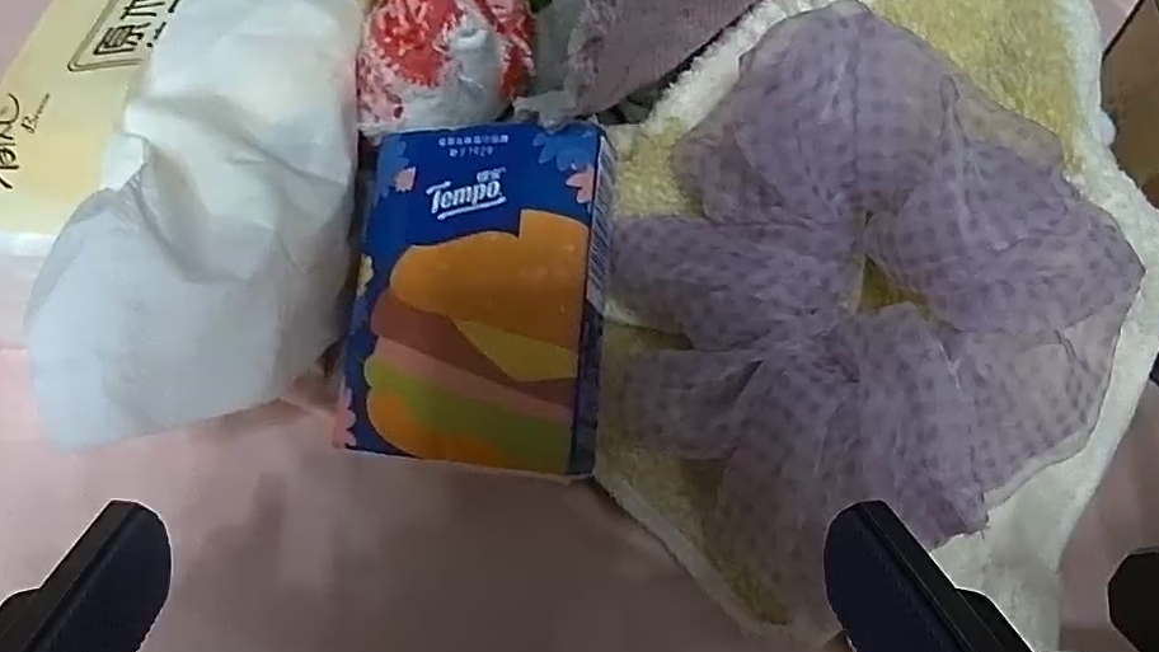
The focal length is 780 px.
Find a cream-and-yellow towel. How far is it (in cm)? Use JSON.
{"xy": [991, 22], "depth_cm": 15.7}
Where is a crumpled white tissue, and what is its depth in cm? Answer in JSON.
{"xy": [215, 186], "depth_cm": 13.9}
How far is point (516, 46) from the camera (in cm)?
17.9
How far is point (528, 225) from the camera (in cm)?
15.3
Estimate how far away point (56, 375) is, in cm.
11.2
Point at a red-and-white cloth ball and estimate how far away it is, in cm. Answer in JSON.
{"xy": [450, 41], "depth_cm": 16.0}
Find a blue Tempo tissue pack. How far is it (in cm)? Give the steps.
Position in the image: (483, 301)
Edge pixels: (462, 465), (482, 125)
Span in the image = √((482 - 462)² + (465 - 125)²) = 341 px
Physical span ≈ 6.9 cm
Distance = focal length · physical span / span in the image = 780 · 6.9 / 341 = 15.8 cm
